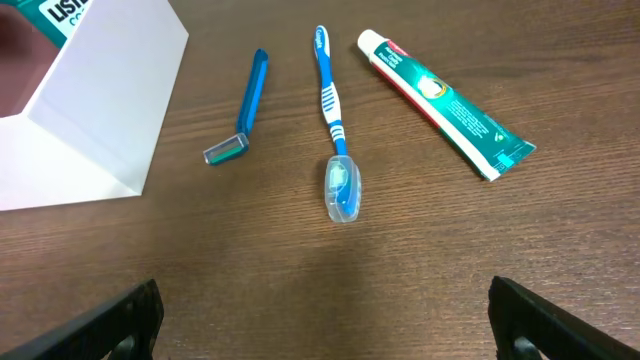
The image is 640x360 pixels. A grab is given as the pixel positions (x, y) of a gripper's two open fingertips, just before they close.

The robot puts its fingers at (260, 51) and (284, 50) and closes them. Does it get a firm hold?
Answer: No

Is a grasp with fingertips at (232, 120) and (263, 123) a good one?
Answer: Yes

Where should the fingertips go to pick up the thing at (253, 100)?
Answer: [[233, 105], [273, 109]]

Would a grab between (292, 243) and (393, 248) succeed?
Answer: No

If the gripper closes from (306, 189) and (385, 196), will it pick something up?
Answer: Yes

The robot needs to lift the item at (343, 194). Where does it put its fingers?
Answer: [[312, 192], [379, 193]]

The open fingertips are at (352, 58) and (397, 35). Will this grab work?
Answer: No

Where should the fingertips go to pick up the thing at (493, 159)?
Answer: [[401, 118], [448, 82]]

